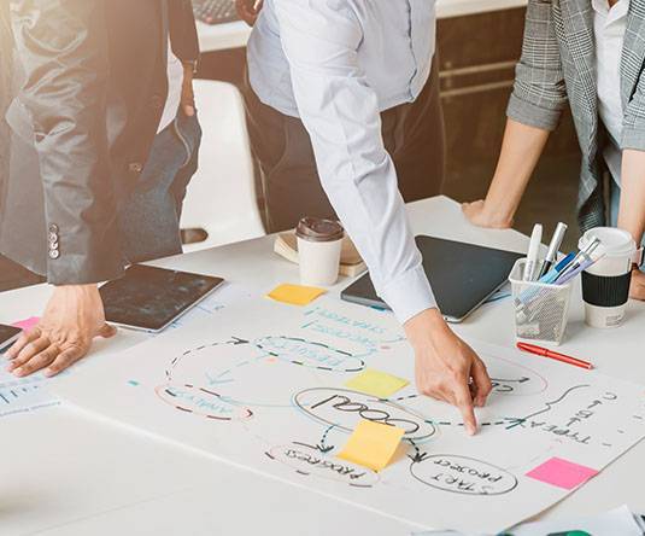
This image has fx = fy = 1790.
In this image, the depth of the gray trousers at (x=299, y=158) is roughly 292.5 centimeters.
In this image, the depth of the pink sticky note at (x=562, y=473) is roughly 208.1 centimeters.
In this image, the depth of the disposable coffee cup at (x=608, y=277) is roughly 240.5 centimeters.
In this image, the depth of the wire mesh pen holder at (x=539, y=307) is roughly 236.9 centimeters.
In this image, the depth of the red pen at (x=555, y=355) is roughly 233.3 centimeters.
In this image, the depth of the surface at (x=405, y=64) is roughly 272.2 centimeters.
